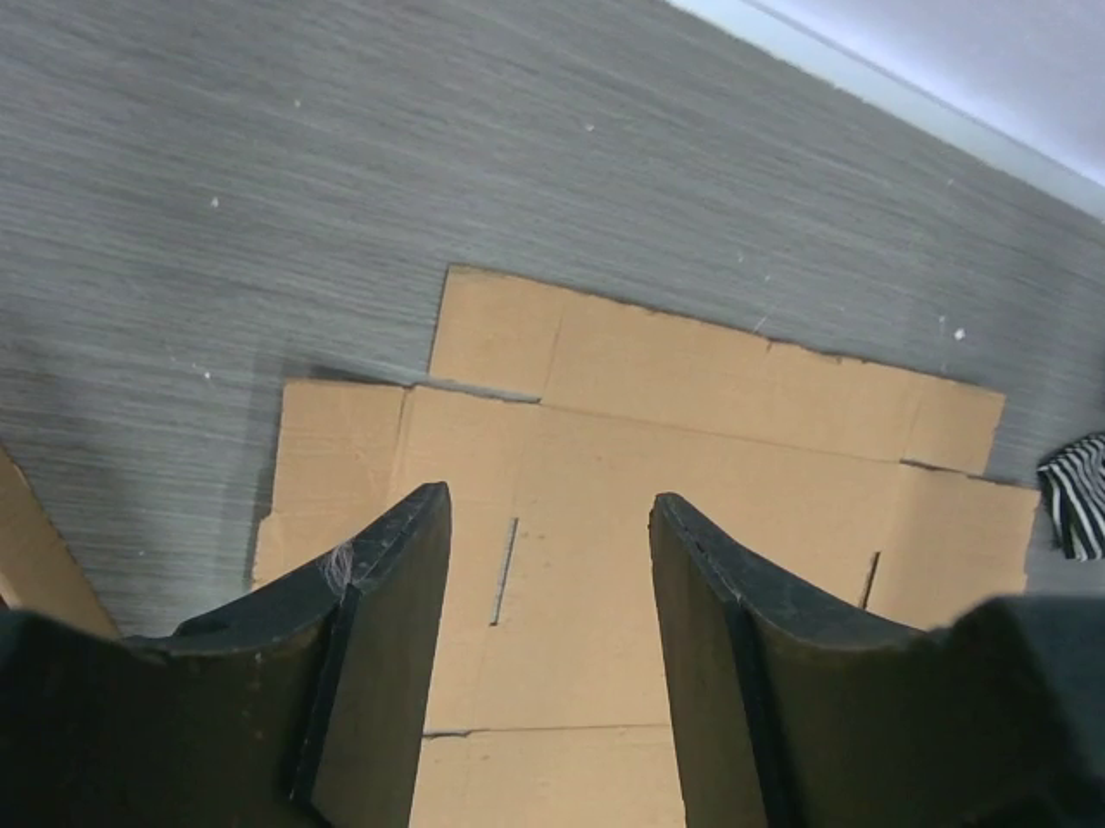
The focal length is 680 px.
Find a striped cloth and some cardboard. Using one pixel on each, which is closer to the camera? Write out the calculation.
Striped cloth: at (1073, 475), depth ≈ 48.9 cm
Cardboard: at (44, 582), depth ≈ 24.8 cm
Compare the depths: 24.8 < 48.9
Closer to the camera: cardboard
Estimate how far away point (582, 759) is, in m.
0.390
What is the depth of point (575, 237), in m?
0.335
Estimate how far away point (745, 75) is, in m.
0.350
